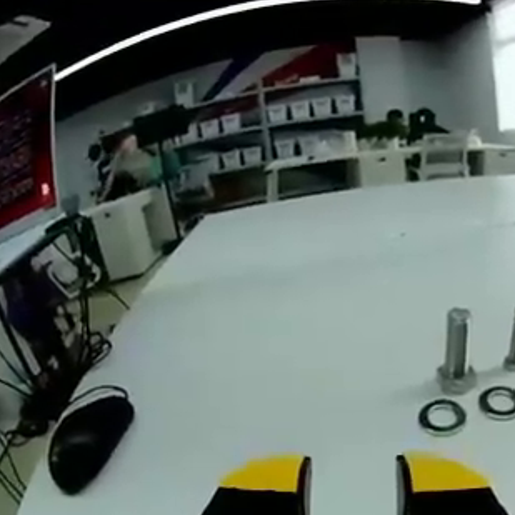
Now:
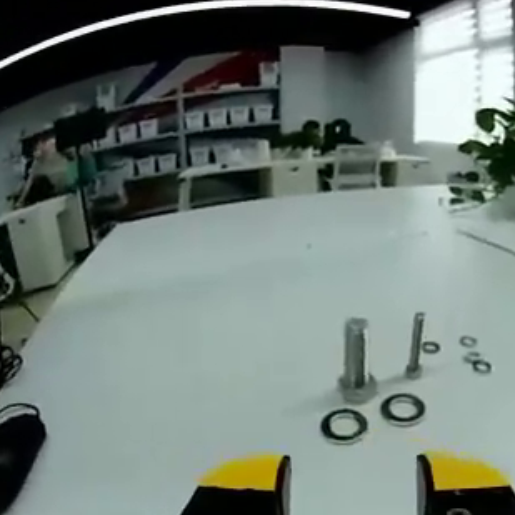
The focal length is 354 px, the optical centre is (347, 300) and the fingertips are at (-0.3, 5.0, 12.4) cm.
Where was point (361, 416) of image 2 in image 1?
[459, 407]
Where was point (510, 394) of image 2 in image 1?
out of view
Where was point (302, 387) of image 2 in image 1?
[399, 377]
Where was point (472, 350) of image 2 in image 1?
out of view
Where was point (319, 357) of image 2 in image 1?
[416, 348]
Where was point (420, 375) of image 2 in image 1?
out of view
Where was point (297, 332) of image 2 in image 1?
[394, 322]
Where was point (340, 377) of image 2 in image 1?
[440, 367]
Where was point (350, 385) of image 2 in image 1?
[449, 376]
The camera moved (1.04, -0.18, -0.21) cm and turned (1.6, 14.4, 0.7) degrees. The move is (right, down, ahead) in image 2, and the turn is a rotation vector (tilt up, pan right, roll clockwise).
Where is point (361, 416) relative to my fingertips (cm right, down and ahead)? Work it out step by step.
Same point in image 1: (459, 407)
Lens distortion: too large to triangulate
Depth by eye ≈ 26.9 cm
Right of the camera ≈ 1.1 cm
Down from the camera ≈ 9.1 cm
From the fingertips = (right, down, depth) − fingertips = (1.1, 9.1, 26.9) − (-0.3, 5.0, 12.4) = (1.4, 4.1, 14.5) cm
Between the fingers? no
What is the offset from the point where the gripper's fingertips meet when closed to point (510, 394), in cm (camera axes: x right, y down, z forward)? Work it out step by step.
Same point in image 1: out of view, so can't triangulate
Depth by eye ≈ 28.1 cm
Right of the camera ≈ 14.4 cm
Down from the camera ≈ 8.3 cm
From the fingertips = (right, down, depth) − fingertips = (14.4, 8.3, 28.1) − (-0.3, 5.0, 12.4) = (14.7, 3.3, 15.7) cm
Between the fingers? no
